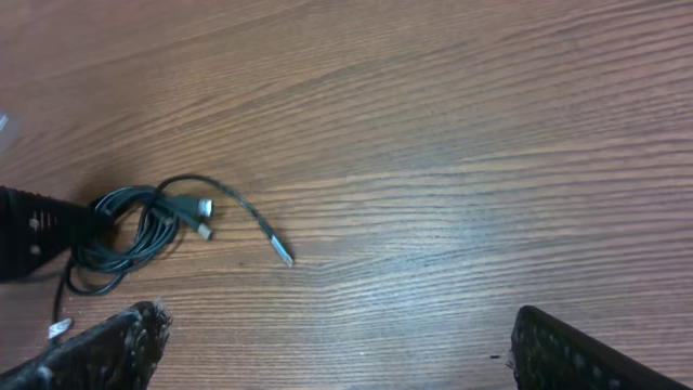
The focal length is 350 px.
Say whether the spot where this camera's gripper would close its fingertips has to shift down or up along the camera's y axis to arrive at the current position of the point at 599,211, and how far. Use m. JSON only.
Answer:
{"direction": "up", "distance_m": 0.021}

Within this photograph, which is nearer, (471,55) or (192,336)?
(192,336)

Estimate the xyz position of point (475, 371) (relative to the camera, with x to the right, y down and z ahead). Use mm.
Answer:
(89, 120, 236)

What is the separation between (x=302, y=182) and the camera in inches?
12.49

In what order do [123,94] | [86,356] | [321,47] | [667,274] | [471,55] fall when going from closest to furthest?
[86,356] → [667,274] → [471,55] → [321,47] → [123,94]

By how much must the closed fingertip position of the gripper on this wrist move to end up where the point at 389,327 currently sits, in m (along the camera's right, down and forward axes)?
(0.034, 0.064, 0.164)

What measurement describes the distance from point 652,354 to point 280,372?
0.810ft

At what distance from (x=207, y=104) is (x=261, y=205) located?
0.466ft

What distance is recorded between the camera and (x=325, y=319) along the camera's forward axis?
0.27m

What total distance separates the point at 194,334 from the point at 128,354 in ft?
0.81

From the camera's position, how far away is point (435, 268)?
0.27 meters

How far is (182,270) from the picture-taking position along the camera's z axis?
31.7 centimetres

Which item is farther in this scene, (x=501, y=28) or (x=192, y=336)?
(x=501, y=28)

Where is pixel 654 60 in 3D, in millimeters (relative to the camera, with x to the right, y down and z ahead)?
(248, -106, 278)

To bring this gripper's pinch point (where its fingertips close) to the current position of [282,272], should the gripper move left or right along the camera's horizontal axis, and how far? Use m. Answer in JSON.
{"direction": "left", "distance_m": 0.051}

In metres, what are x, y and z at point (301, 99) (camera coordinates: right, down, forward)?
(-0.042, -0.094, 0.350)

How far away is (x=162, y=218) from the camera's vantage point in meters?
0.33

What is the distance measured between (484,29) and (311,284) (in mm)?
279

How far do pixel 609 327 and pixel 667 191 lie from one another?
0.11 m

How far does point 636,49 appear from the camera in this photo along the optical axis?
28.5 cm

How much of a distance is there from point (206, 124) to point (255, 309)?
7.89 inches

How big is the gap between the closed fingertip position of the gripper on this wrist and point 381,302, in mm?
180

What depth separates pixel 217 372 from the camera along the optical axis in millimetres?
278

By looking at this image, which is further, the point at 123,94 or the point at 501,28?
the point at 123,94

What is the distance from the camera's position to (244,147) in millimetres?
347

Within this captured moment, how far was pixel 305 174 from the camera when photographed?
31.9cm

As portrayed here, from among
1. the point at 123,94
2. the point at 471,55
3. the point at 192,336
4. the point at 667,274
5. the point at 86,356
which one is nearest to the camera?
the point at 86,356
